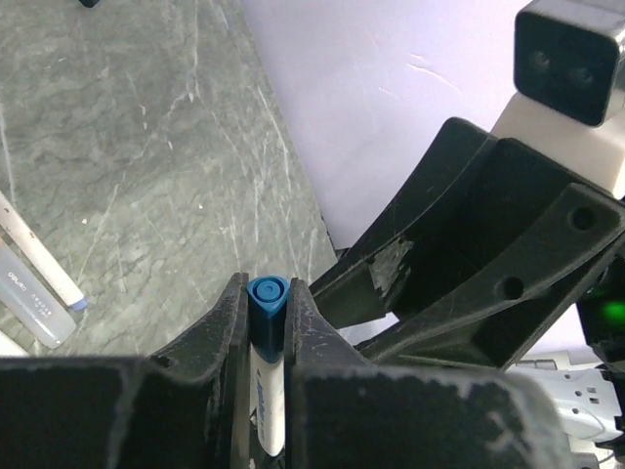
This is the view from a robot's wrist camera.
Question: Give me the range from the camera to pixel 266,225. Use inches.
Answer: 20.9

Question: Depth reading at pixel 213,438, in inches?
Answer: 2.7

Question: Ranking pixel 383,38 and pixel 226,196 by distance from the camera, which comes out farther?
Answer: pixel 383,38

